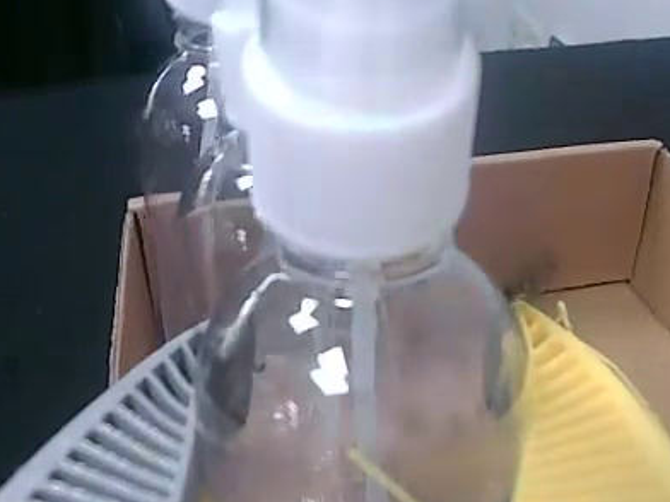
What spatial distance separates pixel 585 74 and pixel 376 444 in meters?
0.371

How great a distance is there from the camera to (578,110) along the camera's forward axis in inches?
15.71

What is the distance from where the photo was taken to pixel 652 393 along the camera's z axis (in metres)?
0.229

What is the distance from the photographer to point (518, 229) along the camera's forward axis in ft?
0.816

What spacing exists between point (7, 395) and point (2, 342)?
0.083 ft

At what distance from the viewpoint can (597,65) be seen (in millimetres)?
448

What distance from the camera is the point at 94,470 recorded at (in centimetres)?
12.3

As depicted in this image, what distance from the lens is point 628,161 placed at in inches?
9.15

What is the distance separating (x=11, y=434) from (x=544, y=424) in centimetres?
16.0

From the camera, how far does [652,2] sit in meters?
1.121

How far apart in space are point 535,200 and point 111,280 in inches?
5.99

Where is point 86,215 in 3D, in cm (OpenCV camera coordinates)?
(-10.1, -1.5, 32.0)

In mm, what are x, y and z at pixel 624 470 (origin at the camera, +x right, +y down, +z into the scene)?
(43, 33, 119)

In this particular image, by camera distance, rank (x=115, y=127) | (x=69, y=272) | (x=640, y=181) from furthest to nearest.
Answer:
(x=115, y=127) → (x=69, y=272) → (x=640, y=181)

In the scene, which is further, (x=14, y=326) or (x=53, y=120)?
(x=53, y=120)

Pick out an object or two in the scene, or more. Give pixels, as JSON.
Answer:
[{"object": "clear capped bottle", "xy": [351, 362]}]

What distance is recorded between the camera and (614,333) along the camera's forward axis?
249mm
